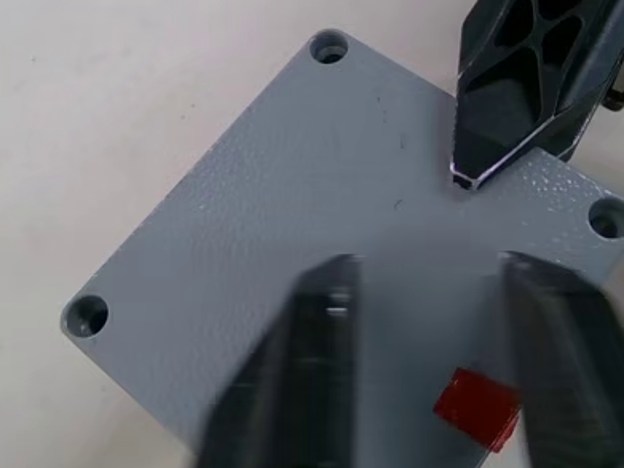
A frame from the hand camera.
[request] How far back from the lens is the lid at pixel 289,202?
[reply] 11.6 centimeters
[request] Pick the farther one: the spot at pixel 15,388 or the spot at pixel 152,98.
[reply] the spot at pixel 152,98
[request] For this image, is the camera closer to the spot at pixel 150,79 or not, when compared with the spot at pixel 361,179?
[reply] no
